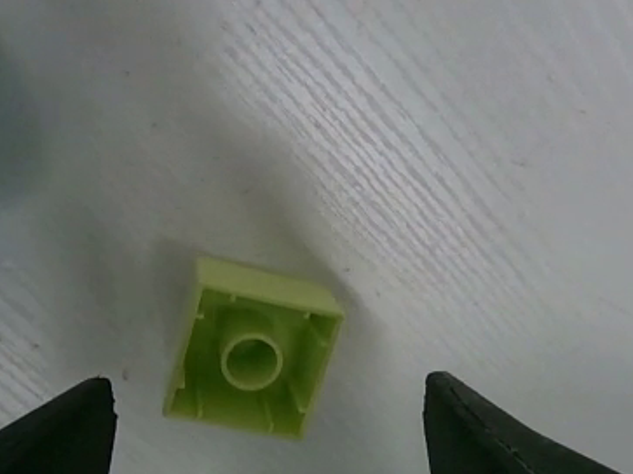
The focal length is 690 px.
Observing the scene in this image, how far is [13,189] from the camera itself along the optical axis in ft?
0.484

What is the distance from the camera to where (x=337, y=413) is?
17.6 cm

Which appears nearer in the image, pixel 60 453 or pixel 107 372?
pixel 60 453

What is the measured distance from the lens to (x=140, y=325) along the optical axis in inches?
6.31

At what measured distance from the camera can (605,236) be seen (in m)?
0.179

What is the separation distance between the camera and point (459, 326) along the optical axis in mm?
177

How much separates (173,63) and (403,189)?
2.33 inches

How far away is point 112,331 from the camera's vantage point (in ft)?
0.523

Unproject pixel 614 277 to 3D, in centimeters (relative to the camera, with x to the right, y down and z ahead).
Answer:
(7.8, 1.1, 18.2)

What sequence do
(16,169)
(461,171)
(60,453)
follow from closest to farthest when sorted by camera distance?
(60,453) → (16,169) → (461,171)

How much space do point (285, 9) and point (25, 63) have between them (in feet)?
0.180

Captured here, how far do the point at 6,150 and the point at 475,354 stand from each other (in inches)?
4.84

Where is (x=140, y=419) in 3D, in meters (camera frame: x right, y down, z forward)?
(-0.044, 0.045, 0.166)

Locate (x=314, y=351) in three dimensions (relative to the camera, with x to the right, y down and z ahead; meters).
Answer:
(0.000, 0.025, 0.148)

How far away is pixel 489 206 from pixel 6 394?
0.124 meters

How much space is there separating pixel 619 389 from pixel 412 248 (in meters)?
0.077

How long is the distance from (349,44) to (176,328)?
76mm

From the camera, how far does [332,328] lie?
14.6 cm

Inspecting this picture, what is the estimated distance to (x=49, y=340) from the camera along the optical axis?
0.515 feet

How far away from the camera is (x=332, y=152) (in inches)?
6.28

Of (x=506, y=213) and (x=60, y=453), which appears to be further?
(x=506, y=213)

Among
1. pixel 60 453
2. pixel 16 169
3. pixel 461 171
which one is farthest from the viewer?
pixel 461 171
